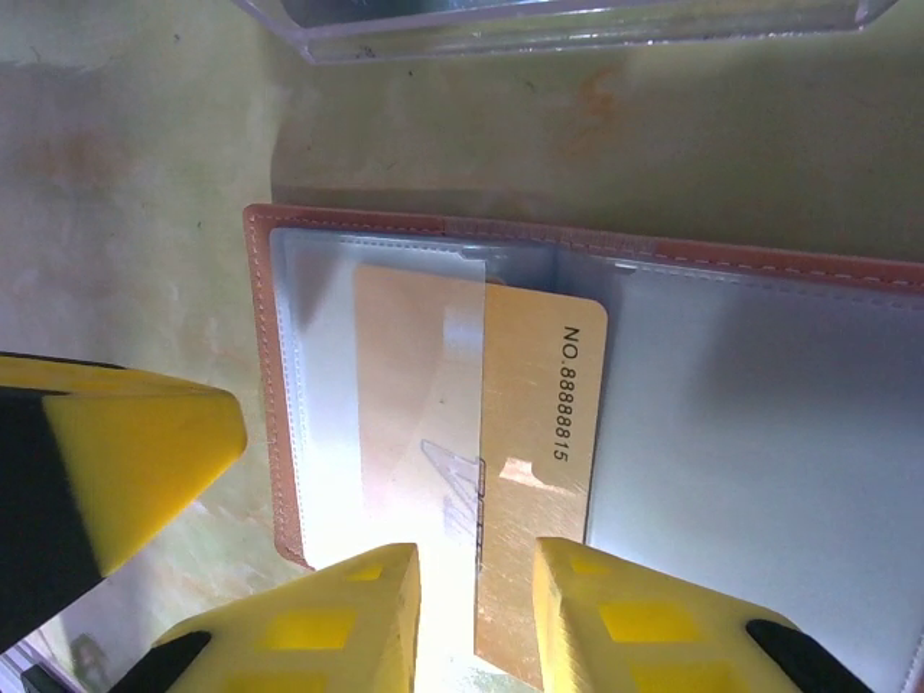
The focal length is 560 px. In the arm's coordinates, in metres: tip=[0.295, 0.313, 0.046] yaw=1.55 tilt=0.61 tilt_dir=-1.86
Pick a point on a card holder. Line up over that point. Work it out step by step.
Card holder: at (751, 433)
Going straight down, the gripper lands at: (528, 515)
Error right in the image ~ 0.035 m
Error up in the image ~ 0.025 m
Image right, in the arm's axes = (cos(yaw), sin(yaw)) = (cos(1.55), sin(1.55)) = (0.021, 1.000)
Image up, in the arm's axes = (-sin(yaw), cos(yaw)) = (-1.000, 0.021)
Move = error right * image right + error up * image up = 0.035 * (0.021, 1.000) + 0.025 * (-1.000, 0.021) = (-0.024, 0.036) m
New position = tip + move = (0.295, 0.313) + (-0.024, 0.036) = (0.271, 0.349) m
Distance to move = sqrt((-0.024)**2 + 0.036**2) = 0.043 m
Lined up to begin with (within 0.02 m)? 0.043 >= 0.02, so no
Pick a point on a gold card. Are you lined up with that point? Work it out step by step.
Gold card: at (534, 420)
Going straight down, the gripper lands at: (528, 515)
Error right in the image ~ 0.001 m
Error up in the image ~ 0.020 m
Image right, in the arm's axes = (cos(yaw), sin(yaw)) = (cos(1.55), sin(1.55)) = (0.021, 1.000)
Image up, in the arm's axes = (-sin(yaw), cos(yaw)) = (-1.000, 0.021)
Move = error right * image right + error up * image up = 0.001 * (0.021, 1.000) + 0.020 * (-1.000, 0.021) = (-0.020, 0.001) m
New position = tip + move = (0.295, 0.313) + (-0.020, 0.001) = (0.275, 0.314) m
Distance to move = sqrt((-0.020)**2 + 0.001**2) = 0.02002 m
Lined up (within 0.02 m)? 0.02002 >= 0.02, so no
